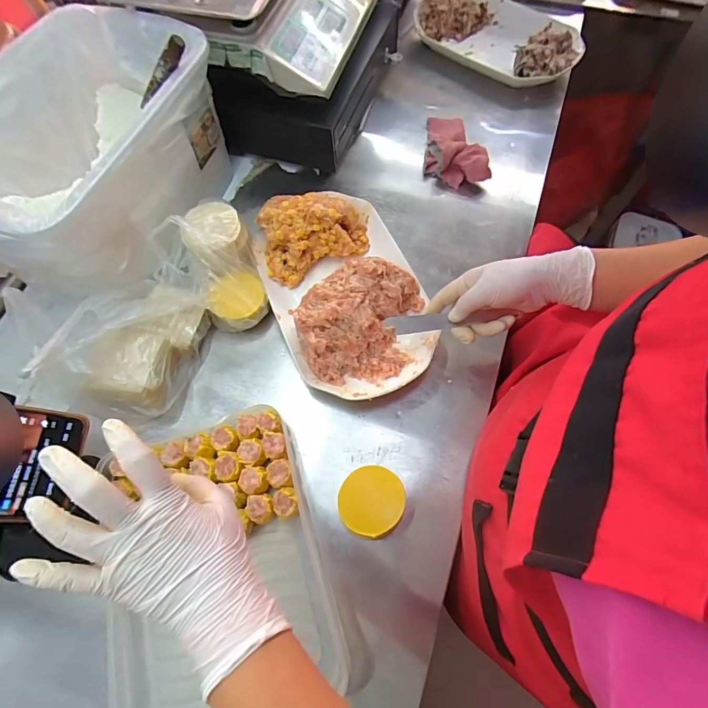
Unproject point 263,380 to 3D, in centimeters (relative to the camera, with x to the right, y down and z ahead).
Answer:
(-12.0, 3.5, 53.0)

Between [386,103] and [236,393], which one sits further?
[386,103]

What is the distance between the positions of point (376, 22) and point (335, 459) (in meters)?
0.76

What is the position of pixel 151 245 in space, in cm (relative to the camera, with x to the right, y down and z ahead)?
(-27.1, -14.5, 53.3)

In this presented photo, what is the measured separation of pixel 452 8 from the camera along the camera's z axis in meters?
0.81

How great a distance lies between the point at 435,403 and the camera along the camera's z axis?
51.4 cm

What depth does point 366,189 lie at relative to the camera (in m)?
0.66

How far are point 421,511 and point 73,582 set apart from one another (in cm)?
33.9

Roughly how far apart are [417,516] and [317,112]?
0.58 meters

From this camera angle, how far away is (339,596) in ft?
1.41

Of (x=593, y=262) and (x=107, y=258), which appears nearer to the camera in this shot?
(x=593, y=262)

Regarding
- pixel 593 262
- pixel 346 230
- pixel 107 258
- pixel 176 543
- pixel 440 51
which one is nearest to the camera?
pixel 176 543

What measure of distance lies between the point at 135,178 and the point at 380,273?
310mm

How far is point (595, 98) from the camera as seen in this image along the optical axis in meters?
1.39

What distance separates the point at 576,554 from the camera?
18.8 cm

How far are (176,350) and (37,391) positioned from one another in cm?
21.6

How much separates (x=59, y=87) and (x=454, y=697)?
0.91m

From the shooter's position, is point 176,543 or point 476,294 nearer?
point 176,543

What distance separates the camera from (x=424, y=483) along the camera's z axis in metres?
0.48

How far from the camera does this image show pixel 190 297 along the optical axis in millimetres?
520

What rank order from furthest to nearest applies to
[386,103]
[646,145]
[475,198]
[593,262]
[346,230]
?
[646,145]
[386,103]
[475,198]
[346,230]
[593,262]

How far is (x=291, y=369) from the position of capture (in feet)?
1.75

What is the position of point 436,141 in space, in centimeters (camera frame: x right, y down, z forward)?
(14.1, -36.5, 68.2)
